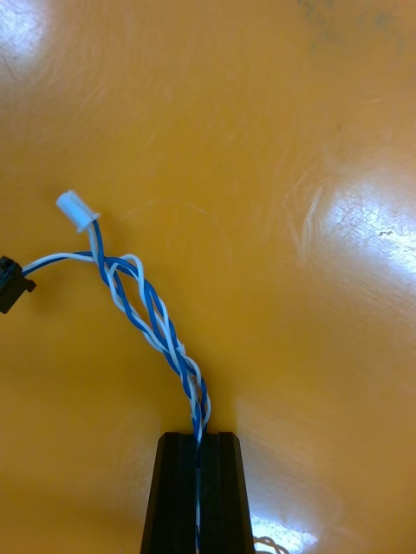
> need distance the surface at 107,376 to the surface at 225,454
[m] Roughly is fine.
0.04 meters
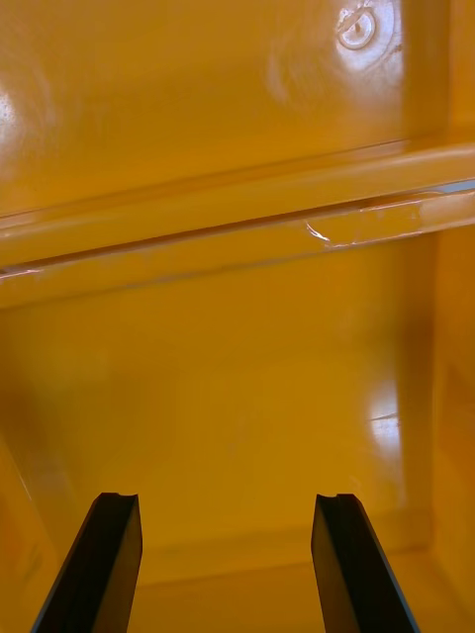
> need distance the surface at 312,325 to the surface at 157,349
[m] Roughly is fine.
0.10 meters
